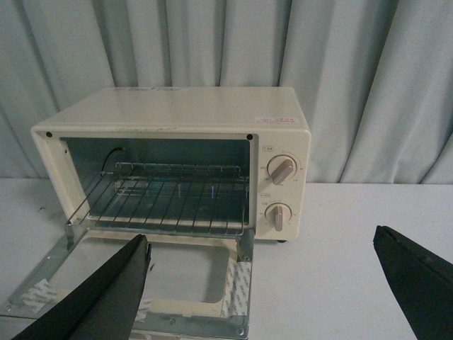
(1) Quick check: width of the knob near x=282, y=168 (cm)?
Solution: 3.4 cm
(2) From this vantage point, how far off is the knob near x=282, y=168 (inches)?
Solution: 13.7 in
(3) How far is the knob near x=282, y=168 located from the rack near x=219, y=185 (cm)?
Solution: 19.7 cm
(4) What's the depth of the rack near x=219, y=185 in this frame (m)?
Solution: 0.525 m
